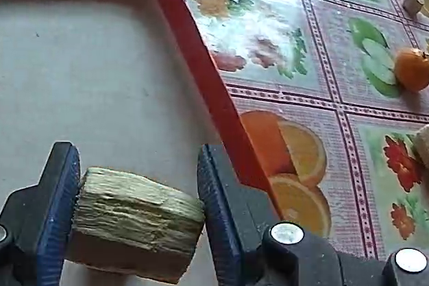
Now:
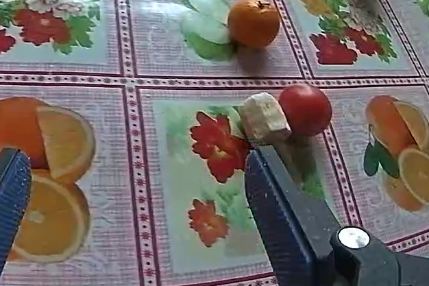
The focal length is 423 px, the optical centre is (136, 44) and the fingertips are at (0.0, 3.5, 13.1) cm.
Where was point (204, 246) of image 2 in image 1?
[402, 239]
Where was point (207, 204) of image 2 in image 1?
[401, 207]
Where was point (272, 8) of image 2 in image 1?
[428, 59]
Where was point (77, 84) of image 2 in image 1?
[303, 104]
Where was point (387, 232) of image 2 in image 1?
out of view
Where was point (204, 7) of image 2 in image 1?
[374, 52]
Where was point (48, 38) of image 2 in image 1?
[272, 62]
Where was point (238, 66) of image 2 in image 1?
[404, 103]
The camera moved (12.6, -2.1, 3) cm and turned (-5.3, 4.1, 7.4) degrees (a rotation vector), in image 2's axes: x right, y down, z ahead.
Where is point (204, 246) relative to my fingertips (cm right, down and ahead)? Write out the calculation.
In image 1: (402, 239)
Lens distortion: too large to triangulate
Depth by eye ≈ 19.1 cm
Right of the camera ≈ 3.4 cm
Down from the camera ≈ 10.0 cm
Offset = (right, down, depth) − fingertips = (3.4, 10.0, 19.1) − (0.0, 3.5, 13.1) = (3.4, 6.5, 6.0) cm
Between the fingers? no
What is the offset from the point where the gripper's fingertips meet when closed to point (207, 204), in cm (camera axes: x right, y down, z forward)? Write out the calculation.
In image 1: (401, 207)
Lens distortion: too large to triangulate
Depth by eye ≈ 20.6 cm
Right of the camera ≈ 3.7 cm
Down from the camera ≈ 8.2 cm
Offset = (right, down, depth) − fingertips = (3.7, 8.2, 20.6) − (0.0, 3.5, 13.1) = (3.7, 4.7, 7.5) cm
Between the fingers? no
